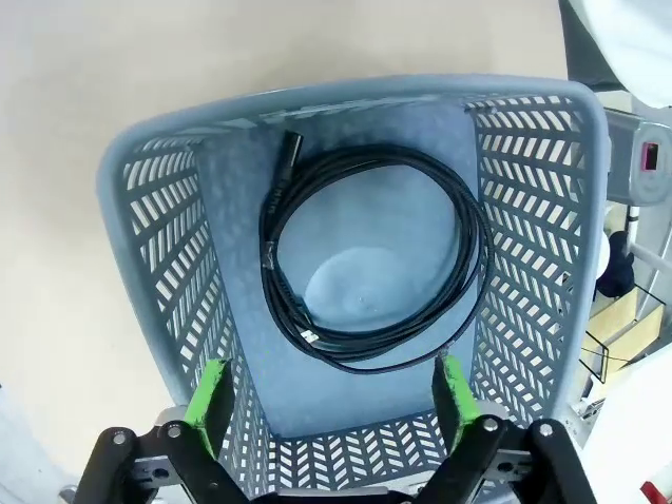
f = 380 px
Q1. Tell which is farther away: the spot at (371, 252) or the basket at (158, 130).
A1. spot at (371, 252)

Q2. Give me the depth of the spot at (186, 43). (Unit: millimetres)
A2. 215

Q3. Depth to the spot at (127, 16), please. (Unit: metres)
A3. 0.199

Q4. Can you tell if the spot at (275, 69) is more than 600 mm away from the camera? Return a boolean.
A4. false

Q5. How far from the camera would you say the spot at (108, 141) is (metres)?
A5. 0.228

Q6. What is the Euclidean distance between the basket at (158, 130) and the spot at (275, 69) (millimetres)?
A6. 138

